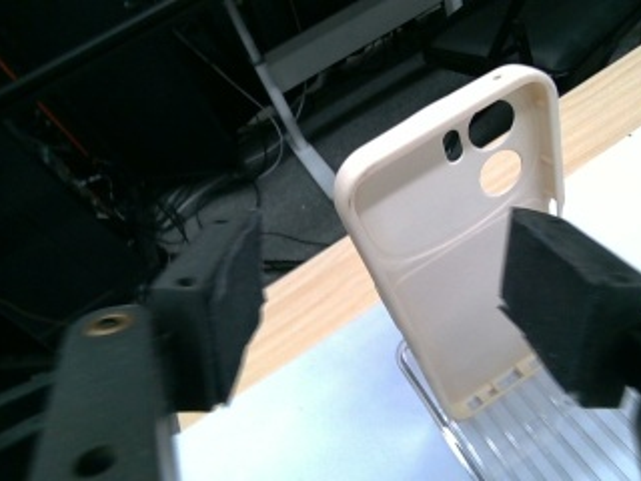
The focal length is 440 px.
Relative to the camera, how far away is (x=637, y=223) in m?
0.261

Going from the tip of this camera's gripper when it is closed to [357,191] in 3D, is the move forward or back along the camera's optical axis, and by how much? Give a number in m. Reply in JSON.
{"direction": "forward", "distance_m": 0.026}

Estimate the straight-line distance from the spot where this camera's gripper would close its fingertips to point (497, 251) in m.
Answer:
0.085

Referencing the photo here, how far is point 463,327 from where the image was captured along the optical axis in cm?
19.6

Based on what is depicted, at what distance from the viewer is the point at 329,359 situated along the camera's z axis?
28.7 cm

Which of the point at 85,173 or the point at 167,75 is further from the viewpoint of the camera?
the point at 85,173

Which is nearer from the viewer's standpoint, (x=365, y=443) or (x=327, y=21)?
(x=365, y=443)

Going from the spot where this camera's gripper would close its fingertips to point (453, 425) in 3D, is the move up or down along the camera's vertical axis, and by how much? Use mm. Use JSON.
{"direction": "down", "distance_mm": 92}

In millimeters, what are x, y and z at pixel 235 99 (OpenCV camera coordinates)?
(-325, -548, 1717)

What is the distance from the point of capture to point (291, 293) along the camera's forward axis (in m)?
0.362

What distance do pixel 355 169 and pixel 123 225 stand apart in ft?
5.116

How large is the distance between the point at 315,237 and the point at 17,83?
0.803 meters

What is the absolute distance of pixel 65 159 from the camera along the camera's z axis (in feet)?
4.983

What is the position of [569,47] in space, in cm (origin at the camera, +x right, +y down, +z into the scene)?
(47.5, -36.9, 78.6)

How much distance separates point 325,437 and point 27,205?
1.147 meters

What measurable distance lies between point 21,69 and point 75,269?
66.2 cm

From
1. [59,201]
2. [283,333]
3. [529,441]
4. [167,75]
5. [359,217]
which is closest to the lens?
[359,217]

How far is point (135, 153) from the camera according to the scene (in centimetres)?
163.5

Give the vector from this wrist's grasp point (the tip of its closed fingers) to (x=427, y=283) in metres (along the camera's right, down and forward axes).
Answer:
(0.025, 0.010, 0.061)

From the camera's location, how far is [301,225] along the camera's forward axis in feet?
4.590

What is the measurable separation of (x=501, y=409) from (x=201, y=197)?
1.633m

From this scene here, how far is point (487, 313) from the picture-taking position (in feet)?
0.642

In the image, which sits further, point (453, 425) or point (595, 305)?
point (453, 425)

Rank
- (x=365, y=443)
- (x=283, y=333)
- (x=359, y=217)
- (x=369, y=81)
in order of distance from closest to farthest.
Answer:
(x=359, y=217) → (x=365, y=443) → (x=283, y=333) → (x=369, y=81)

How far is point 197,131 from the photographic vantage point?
1545 mm

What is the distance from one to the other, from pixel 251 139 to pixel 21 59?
0.789 meters

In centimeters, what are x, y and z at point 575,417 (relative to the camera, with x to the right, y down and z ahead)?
(12.7, 8.8, 20.6)
